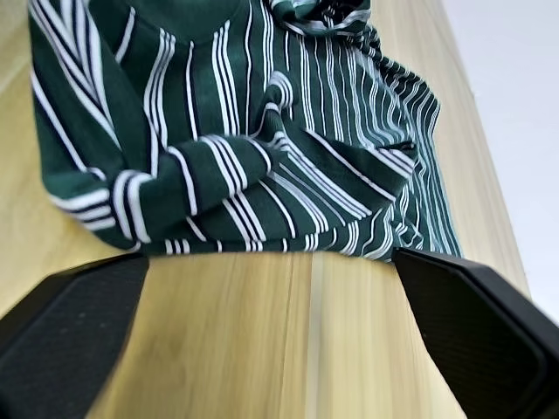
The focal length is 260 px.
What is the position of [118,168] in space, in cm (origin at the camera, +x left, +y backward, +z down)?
(6.4, -10.6, -2.3)

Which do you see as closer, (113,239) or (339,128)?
(113,239)

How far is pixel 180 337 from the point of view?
115mm

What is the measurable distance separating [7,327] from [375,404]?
0.640 feet

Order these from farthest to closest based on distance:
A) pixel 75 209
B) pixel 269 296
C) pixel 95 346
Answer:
pixel 269 296 → pixel 75 209 → pixel 95 346

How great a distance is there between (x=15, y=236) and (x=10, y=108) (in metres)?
0.050

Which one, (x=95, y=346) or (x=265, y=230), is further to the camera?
(x=265, y=230)

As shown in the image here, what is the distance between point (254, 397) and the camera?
0.418 ft

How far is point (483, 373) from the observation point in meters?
0.059

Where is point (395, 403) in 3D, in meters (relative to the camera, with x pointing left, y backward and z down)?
(-0.081, -0.184, 0.124)

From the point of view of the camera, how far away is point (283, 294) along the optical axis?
0.502 feet

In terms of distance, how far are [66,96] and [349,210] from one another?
15.9 centimetres

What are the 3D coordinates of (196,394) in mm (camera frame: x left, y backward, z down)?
(35, -112, 71)

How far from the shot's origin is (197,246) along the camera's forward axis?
12.8 centimetres

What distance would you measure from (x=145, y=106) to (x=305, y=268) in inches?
4.82

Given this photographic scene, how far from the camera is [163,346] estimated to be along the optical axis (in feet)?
0.360

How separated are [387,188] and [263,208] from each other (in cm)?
8.8

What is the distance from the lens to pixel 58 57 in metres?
0.093

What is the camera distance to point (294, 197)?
0.162 metres

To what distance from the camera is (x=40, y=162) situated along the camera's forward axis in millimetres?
98

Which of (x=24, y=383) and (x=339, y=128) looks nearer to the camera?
(x=24, y=383)

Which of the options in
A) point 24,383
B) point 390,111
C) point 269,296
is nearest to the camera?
point 24,383

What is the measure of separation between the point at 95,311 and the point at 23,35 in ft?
0.405
